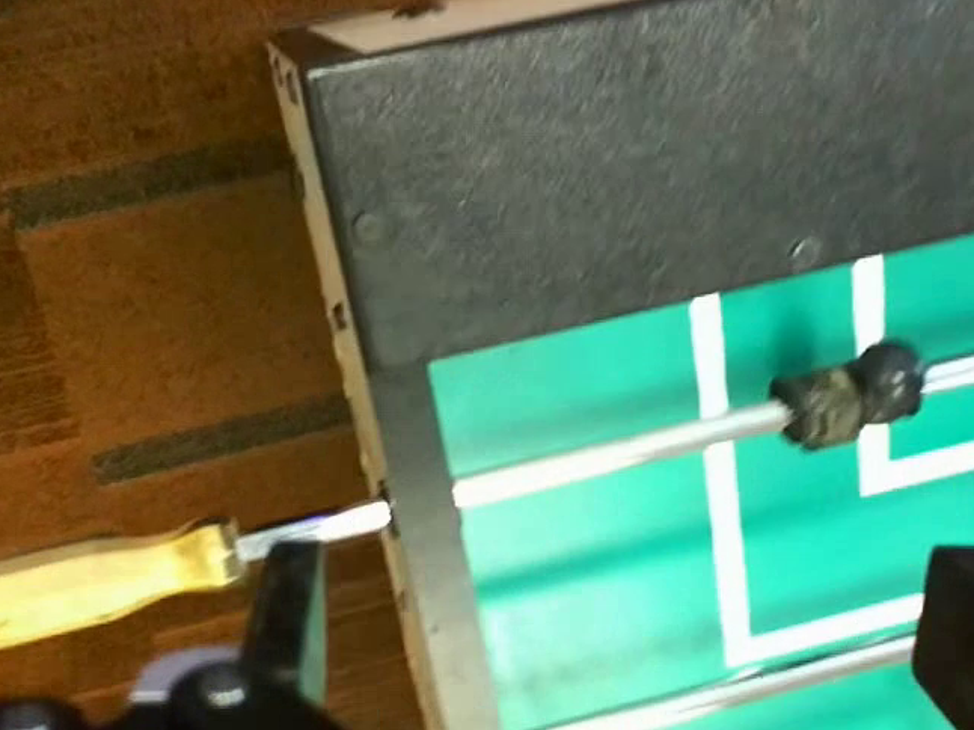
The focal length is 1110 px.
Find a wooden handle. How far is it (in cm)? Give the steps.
Position in the image: (49, 593)
Opposite edges: (84, 542), (103, 621)
Size in the image = sqrt((103 - 84)^2 + (621 - 542)^2) = 81 px
Real size: about 3.5 cm
Distance = focal length * real size / size in the image = 1110 * 3.5 / 81 = 48.0 cm
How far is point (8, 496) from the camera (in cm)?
135.1
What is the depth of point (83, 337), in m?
1.29
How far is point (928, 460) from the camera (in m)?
0.64
